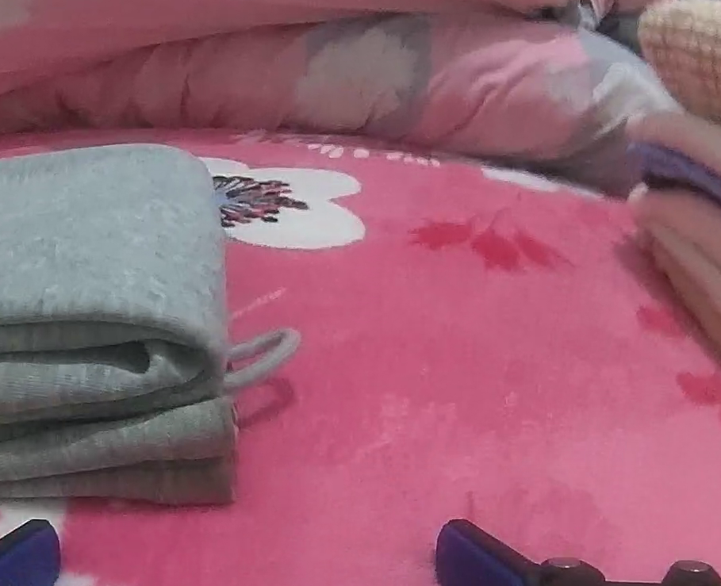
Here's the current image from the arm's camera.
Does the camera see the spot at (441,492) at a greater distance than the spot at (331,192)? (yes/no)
no
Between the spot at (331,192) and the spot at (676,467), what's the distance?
about 0.328m
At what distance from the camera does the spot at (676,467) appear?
about 0.208m
